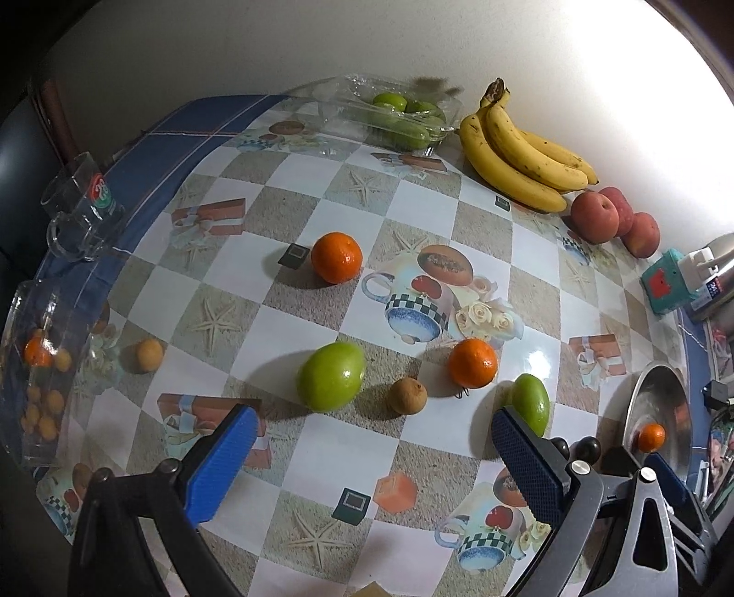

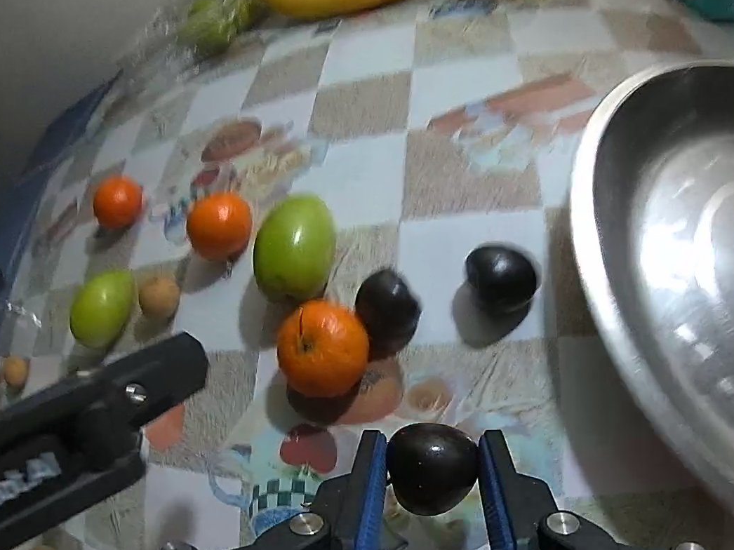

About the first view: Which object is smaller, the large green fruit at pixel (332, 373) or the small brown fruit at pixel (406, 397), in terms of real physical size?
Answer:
small brown fruit
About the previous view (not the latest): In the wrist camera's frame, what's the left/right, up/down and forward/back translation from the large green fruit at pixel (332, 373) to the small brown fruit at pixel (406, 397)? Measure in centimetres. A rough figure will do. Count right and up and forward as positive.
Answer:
[5, -2, 1]
